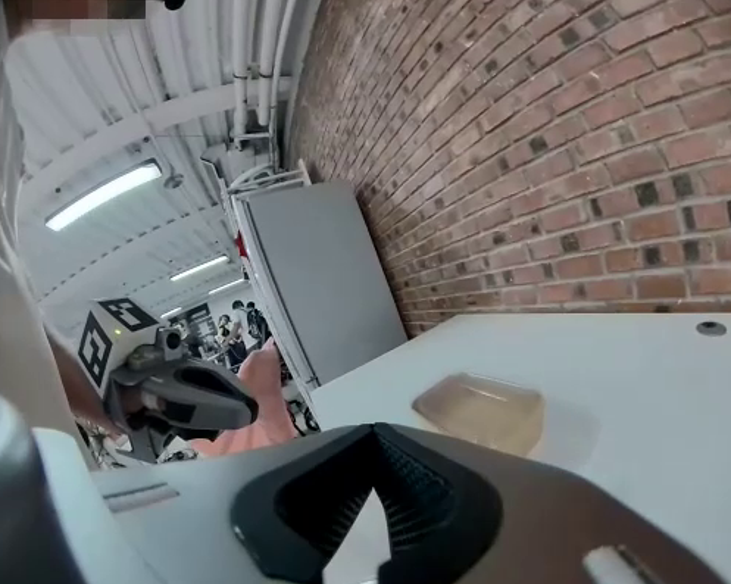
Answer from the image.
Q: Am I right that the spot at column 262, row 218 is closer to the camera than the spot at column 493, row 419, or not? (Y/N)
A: N
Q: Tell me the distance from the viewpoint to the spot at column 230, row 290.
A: roughly 13.2 feet
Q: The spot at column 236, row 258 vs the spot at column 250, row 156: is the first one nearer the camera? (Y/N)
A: N
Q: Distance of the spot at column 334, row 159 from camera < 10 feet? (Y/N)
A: Y
